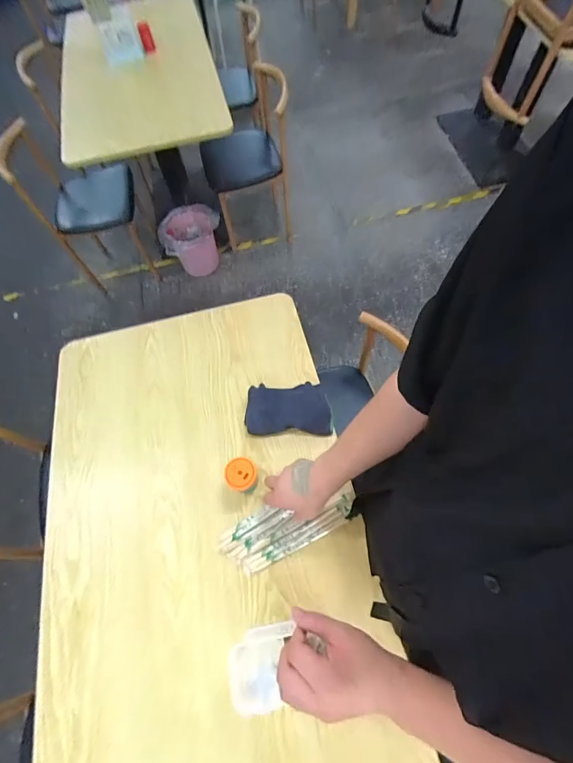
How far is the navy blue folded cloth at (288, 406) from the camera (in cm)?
76.7
